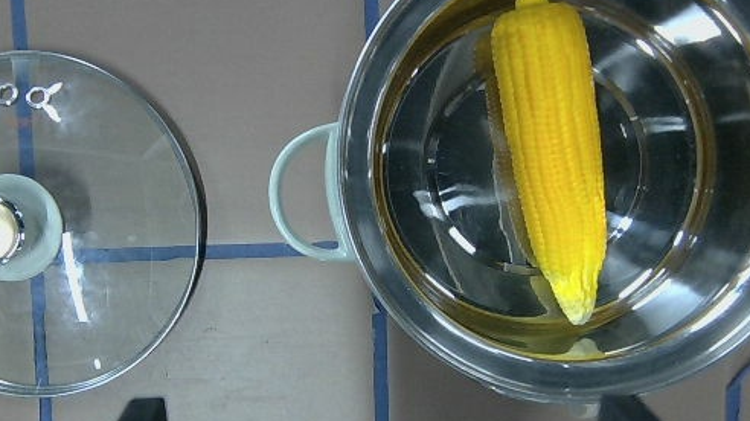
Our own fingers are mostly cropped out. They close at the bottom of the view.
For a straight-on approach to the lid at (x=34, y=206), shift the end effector 204 mm to the left and 1 mm up.
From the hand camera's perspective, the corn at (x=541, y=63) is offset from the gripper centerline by 86 mm up.
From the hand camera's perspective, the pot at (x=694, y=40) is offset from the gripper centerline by 98 mm up.
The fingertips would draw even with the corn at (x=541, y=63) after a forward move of 244 mm.
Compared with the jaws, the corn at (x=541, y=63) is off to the right.
